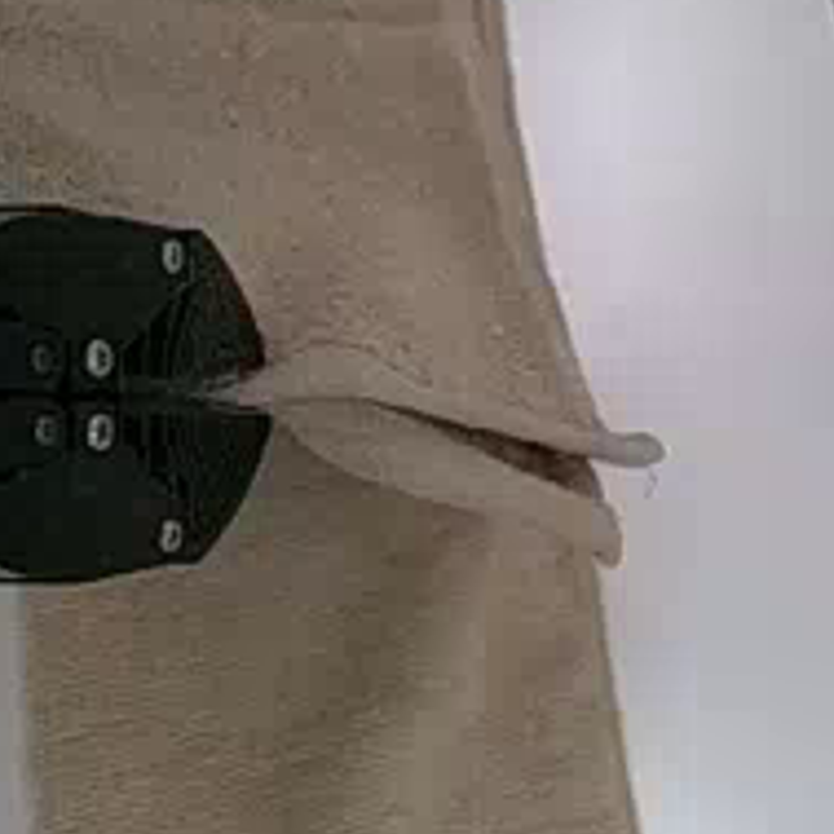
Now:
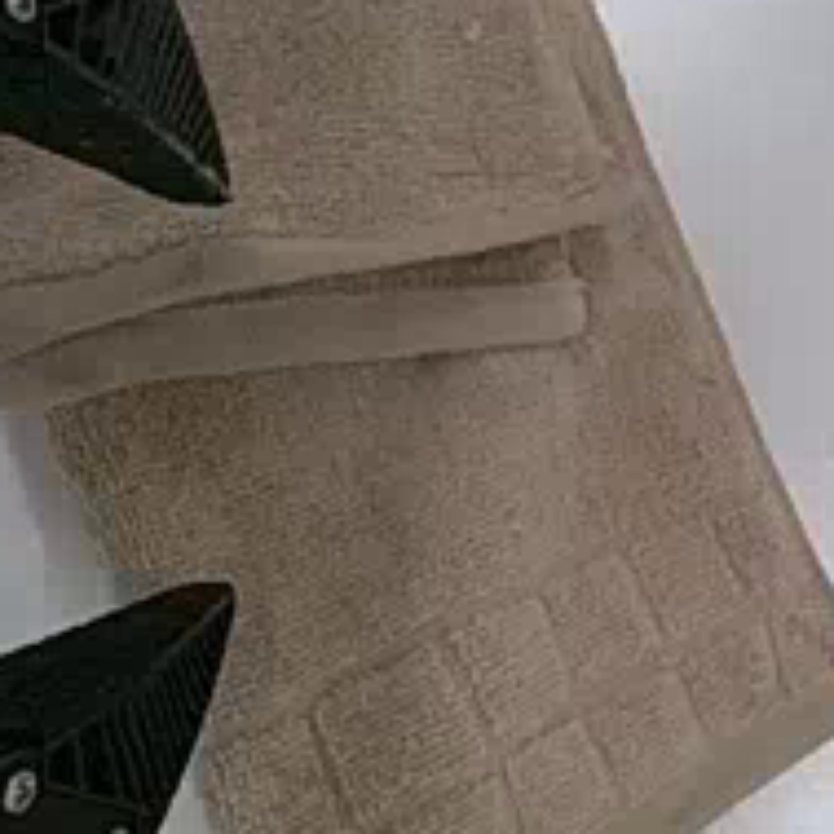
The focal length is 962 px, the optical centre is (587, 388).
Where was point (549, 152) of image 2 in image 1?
[511, 725]
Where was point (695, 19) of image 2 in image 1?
[664, 561]
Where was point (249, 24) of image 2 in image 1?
[266, 597]
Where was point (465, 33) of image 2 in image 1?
[458, 602]
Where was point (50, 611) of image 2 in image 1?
out of view
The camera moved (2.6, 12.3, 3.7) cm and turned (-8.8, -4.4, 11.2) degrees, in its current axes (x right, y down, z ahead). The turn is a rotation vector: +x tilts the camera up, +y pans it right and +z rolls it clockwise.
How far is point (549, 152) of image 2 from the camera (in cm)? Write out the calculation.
Same point in image 1: (511, 725)
Lens distortion: small
With the camera's turn undone = (511, 725) rotated by (8.8, 4.4, -11.2) degrees = (636, 568)
Disparity in y = 568 − 152 = 416 px
Pixels from centre = 568 − 388 = 180 px
Depth = (focal length × move down − pixels from centre × move ahead) / disparity = (962 × 12.3 − 180 × 3.7) / 416 = (11832.6 − 666) / 416 = 11166.6 / 416 = 26.8 cm
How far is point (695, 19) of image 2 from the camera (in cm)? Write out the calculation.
Same point in image 1: (664, 561)
Lens distortion: small
With the camera's turn undone = (664, 561) rotated by (8.8, 4.4, -11.2) degrees = (755, 388)
Disparity in y = 388 − 19 = 369 px
Pixels from centre = 388 − 388 = 0 px
Depth = (focal length × move down − pixels from centre × move ahead) / disparity = (962 × 12.3 − 0 × 3.7) / 369 = (11832.6 − 0) / 369 = 11832.6 / 369 = 32.1 cm
